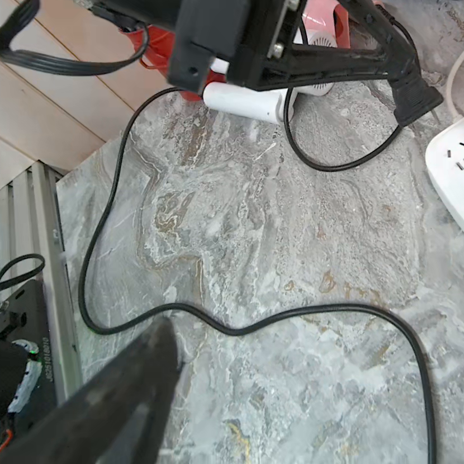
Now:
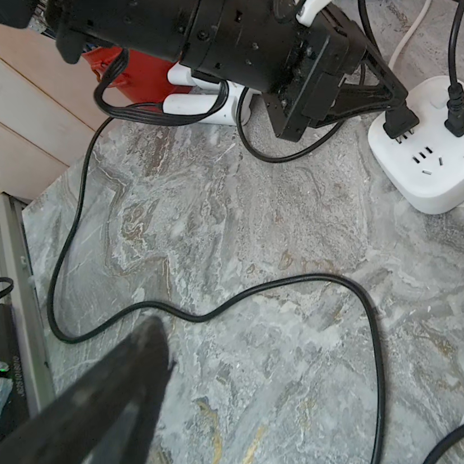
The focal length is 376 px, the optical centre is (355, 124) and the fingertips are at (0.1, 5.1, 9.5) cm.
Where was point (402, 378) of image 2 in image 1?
[455, 441]
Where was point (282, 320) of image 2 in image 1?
[321, 349]
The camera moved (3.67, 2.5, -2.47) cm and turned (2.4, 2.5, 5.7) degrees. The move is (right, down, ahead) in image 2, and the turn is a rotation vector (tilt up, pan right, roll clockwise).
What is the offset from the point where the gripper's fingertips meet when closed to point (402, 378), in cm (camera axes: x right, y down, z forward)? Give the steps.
Match in image 1: (455, 441)
Lens distortion: small
Without the rotation = (455, 441) rotated by (-2.4, -2.5, -5.7) degrees = (473, 453)
Parallax in y = 453 − 378 = 75 px
Pixels from centre = 453 − 124 = 329 px
Depth = (focal length × move down − pixels from centre × move ahead) / parallax = (376 × 2.5 − 329 × (-2.47)) / 75 = (940 − (-812.63)) / 75 = 1752.63 / 75 = 23.4 cm
Right of the camera ≈ 3.0 cm
Down from the camera ≈ 14.8 cm
Offset = (right, down, depth) − fingertips = (3.0, 14.8, 23.4) − (0.1, 5.1, 9.5) = (2.9, 9.7, 13.9) cm
If I closed now, would that point be between the fingertips? no
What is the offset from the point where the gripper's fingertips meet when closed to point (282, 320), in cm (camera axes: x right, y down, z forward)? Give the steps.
Match in image 1: (321, 349)
Lens distortion: small
Without the rotation = (321, 349) rotated by (-2.4, -2.5, -5.7) degrees = (327, 375)
Parallax in y = 375 − 320 = 55 px
Pixels from centre = 375 − 124 = 251 px
Depth = (focal length × move down − pixels from centre × move ahead) / parallax = (376 × 2.5 − 251 × (-2.47)) / 55 = (940 − (-619.97)) / 55 = 1559.97 / 55 = 28.4 cm
Right of the camera ≈ -5.5 cm
Down from the camera ≈ 13.8 cm
Offset = (right, down, depth) − fingertips = (-5.5, 13.8, 28.4) − (0.1, 5.1, 9.5) = (-5.6, 8.7, 18.9) cm
If I closed now, would that point be between the fingertips? no
